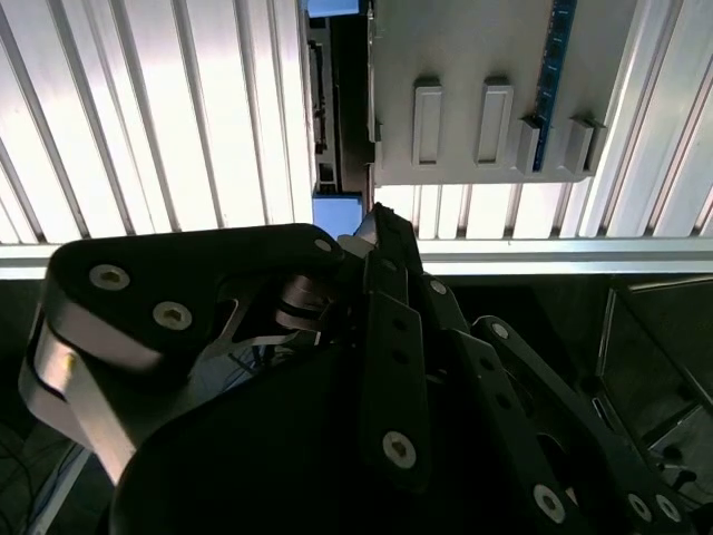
Q1. I want to know how far the point at <540, 477> is from the point at <263, 466>. Answer in mm.
A1. 44

Q2. I want to know how far the point at <284, 166> is from the point at <177, 397>. Answer in mm.
A2. 280

Q3. I want to know how far the point at <363, 185> is from the point at <129, 123>. Answer in mm.
A3. 227

Q4. Is the separation between the point at <263, 466> and the camera under 100mm? (yes/no)
A4. Yes

Q5. At what distance from the camera does the point at <177, 397> appear? Answer in mm.
A5. 74

Q6. In this picture, how far from the camera is the point at <363, 185>? Answer in mm.
A6. 181

Q7. How far back from the lens is the point at <129, 123>? Answer in mm.
A7. 317

Q8. Check: the point at <540, 477> nearer than 100mm to camera? (yes/no)
A8. Yes

